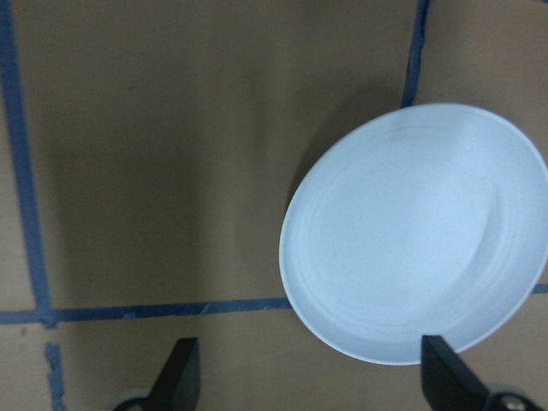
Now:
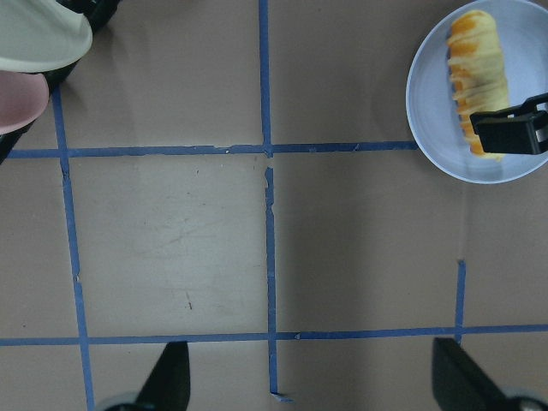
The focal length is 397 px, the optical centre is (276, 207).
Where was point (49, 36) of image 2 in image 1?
out of view
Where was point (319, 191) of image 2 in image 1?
[144, 372]
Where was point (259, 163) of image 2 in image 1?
[32, 338]
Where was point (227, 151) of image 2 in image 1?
out of view
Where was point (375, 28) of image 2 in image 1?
[241, 127]
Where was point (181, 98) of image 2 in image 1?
out of view
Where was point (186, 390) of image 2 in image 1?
on the gripper
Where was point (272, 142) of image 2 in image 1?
[54, 306]
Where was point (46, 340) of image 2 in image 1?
out of view
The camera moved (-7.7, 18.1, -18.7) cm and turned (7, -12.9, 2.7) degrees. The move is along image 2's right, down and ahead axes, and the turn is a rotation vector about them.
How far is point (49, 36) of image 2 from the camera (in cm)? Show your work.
Match in image 1: out of view, so can't triangulate
Depth: about 37.6 cm
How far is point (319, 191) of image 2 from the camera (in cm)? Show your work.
Match in image 1: (144, 372)
Lens distortion: small
With the camera's turn undone = (144, 372) rotated by (-7, 12.9, -2.7) degrees = (242, 427)
Parallax in y = 427 - 191 = 236 px
Pixels from centre = 427 - 207 = 220 px
Depth = (focal length * move down - pixels from centre * move ahead) / parallax = (397 * 18.1 - 220 * (-18.7)) / 236 = (7185.7 - (-4114)) / 236 = 11299.7 / 236 = 47.9 cm
